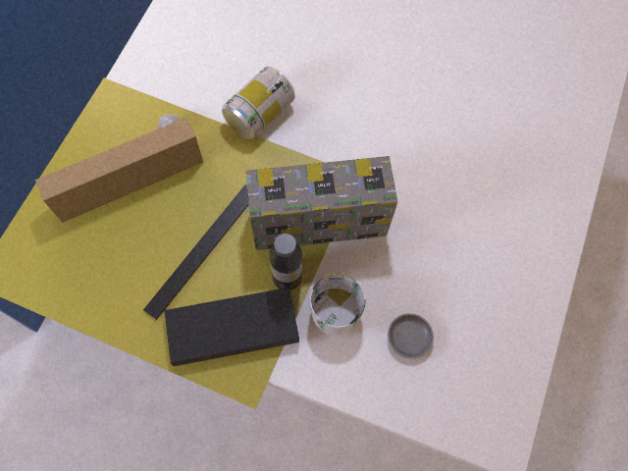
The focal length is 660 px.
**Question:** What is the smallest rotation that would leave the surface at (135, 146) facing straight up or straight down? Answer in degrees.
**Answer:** 0°

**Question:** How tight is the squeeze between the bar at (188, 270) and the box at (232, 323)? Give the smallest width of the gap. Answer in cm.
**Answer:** 0.9 centimetres

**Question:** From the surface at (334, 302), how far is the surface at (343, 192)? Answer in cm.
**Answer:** 18.2 centimetres

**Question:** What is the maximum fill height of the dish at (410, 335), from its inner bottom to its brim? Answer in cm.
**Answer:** 1.0 centimetres

